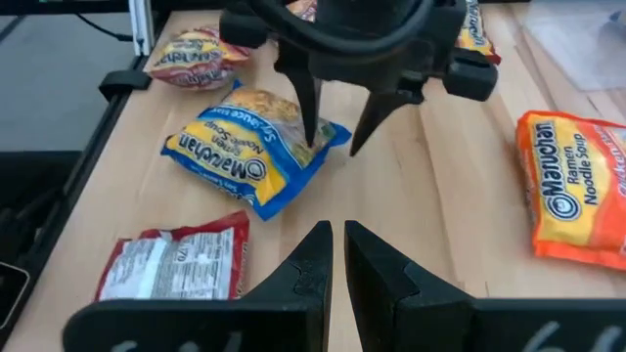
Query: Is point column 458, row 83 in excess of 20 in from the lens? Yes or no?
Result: No
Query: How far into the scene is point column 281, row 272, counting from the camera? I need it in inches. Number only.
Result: 3
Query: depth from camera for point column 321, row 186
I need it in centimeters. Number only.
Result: 29
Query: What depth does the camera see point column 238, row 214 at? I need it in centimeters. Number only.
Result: 25
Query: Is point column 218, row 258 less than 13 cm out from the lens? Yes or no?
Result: No
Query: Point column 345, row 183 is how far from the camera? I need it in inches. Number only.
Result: 12
